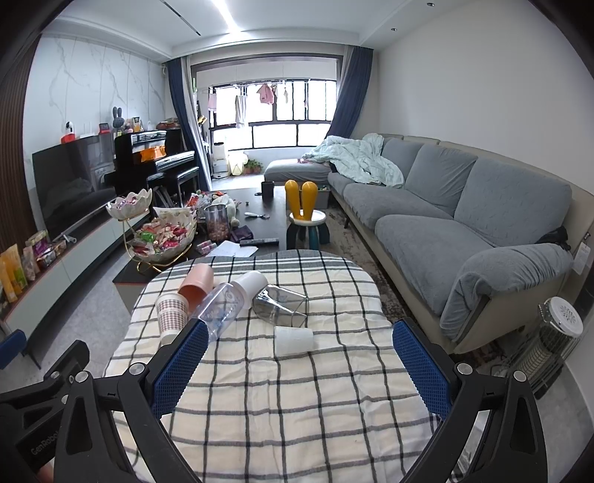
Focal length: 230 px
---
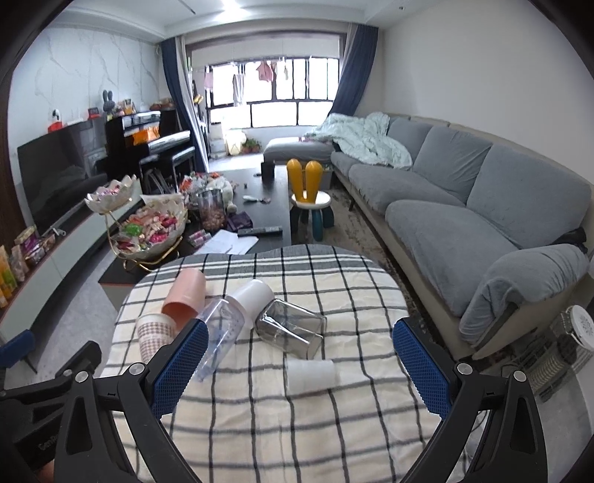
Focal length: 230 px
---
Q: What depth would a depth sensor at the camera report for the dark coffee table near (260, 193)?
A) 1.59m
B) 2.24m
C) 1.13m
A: C
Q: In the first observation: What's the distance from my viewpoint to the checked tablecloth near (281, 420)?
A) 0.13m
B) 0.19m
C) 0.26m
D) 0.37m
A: C
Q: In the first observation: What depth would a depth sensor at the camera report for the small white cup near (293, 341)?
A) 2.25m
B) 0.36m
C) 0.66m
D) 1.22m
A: B
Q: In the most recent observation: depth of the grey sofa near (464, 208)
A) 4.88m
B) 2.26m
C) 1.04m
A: C
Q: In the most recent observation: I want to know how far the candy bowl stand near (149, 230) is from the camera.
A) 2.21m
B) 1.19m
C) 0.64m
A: C
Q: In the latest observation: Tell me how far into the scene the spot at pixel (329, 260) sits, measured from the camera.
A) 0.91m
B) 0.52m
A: B
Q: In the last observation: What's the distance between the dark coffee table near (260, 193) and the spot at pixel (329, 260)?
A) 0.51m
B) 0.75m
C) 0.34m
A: B
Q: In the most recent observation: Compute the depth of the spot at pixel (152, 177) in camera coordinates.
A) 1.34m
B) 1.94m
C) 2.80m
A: B
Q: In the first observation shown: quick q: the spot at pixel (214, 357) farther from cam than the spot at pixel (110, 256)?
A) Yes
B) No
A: B
